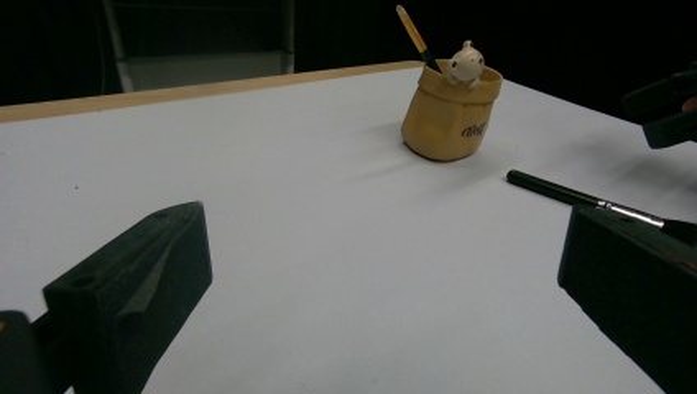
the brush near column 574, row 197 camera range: 11.9 in
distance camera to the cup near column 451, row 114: 12.4 in
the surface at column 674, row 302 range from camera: 2.5 in
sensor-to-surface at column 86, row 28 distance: 51.0 in
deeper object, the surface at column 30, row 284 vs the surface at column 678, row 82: The surface at column 678, row 82
